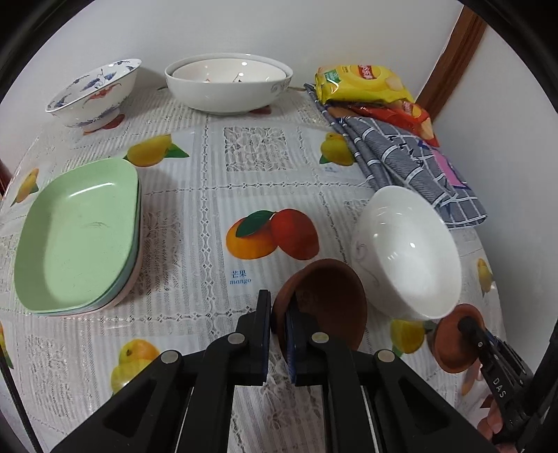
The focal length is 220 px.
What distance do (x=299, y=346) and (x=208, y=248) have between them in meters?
0.123

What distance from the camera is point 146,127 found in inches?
9.11

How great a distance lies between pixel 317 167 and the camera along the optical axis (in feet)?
0.814

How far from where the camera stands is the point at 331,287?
138 mm

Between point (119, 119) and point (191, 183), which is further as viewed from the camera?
point (119, 119)

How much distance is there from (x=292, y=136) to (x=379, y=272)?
8.47 inches

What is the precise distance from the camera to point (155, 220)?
17.4cm

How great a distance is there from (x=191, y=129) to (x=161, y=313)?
22.3 cm

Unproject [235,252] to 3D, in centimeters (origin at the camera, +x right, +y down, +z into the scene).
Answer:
(-3.4, 0.8, 17.7)

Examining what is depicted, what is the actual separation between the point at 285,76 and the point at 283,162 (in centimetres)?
16.5

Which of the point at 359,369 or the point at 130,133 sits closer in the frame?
the point at 359,369

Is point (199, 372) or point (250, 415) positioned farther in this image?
point (250, 415)

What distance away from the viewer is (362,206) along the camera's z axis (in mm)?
234

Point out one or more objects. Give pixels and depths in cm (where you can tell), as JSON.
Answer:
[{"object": "blue-and-red patterned bowl", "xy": [94, 94]}, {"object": "small brown bowl", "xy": [324, 300], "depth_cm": 14.2}]

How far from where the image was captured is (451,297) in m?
0.137

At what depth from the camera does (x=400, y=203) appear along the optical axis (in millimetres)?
180

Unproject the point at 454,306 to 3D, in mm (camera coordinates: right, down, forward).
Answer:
(149, 54, 127)

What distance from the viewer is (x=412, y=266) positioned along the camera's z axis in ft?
0.632
